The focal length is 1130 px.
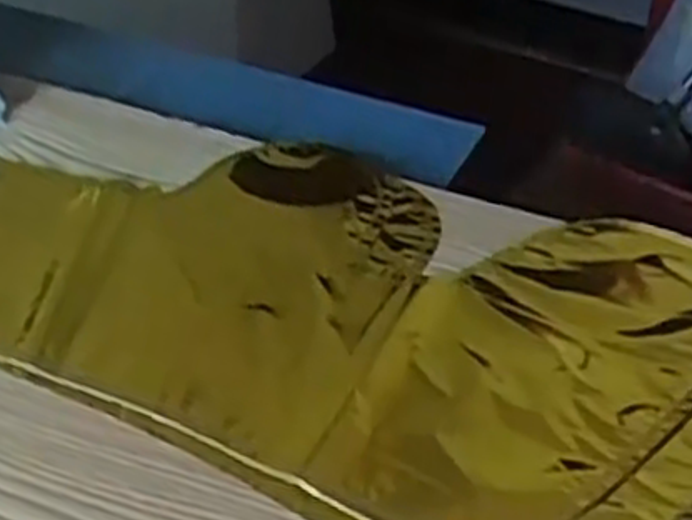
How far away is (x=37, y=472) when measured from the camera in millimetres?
411

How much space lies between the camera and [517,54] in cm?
268.8

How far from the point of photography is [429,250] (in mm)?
516

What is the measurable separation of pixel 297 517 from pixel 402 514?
0.036 meters

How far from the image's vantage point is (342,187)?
22.20 inches

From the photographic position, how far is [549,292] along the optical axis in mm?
487

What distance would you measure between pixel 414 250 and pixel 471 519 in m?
0.157

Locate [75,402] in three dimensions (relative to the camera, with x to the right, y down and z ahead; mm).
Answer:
(-101, 54, 436)

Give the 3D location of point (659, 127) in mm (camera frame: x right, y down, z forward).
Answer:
(626, -265, 2207)

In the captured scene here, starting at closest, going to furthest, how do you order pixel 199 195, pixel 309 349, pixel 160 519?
1. pixel 160 519
2. pixel 309 349
3. pixel 199 195

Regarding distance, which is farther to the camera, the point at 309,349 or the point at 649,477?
the point at 309,349

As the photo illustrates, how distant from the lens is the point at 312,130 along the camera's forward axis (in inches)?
25.91

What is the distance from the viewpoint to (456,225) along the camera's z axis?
1.748ft

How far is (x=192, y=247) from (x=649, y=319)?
8.08 inches

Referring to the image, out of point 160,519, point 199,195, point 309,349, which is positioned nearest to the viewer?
point 160,519

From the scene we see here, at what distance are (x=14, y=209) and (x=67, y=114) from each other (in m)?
0.098

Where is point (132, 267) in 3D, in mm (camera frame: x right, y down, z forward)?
(-92, 3, 499)

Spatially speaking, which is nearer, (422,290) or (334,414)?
(334,414)

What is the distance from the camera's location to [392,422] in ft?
1.393

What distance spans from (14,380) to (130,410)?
51 mm

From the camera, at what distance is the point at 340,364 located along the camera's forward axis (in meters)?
0.456

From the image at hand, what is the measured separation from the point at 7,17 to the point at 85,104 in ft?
0.444
